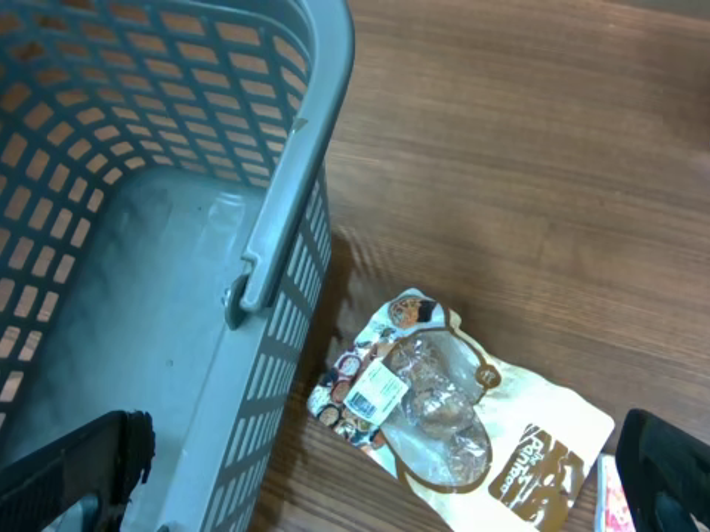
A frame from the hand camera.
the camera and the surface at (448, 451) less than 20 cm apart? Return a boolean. false
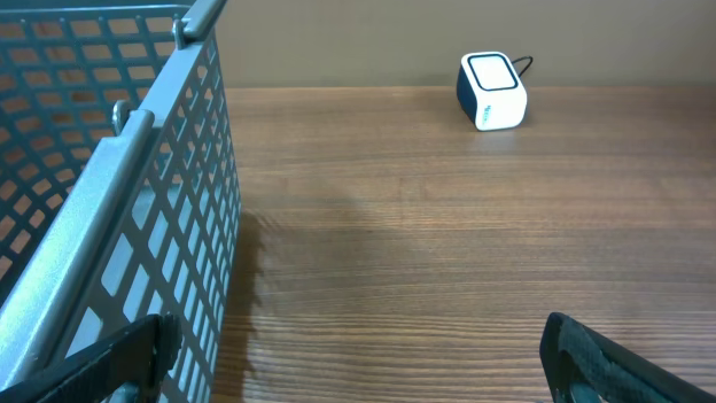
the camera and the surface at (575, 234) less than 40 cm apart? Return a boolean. false
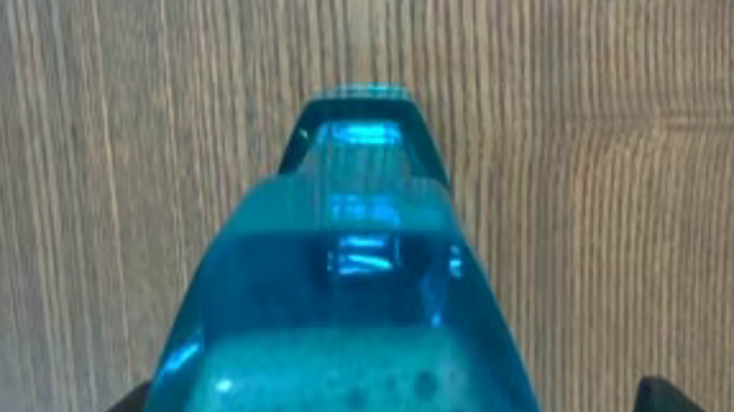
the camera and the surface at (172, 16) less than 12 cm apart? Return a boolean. false
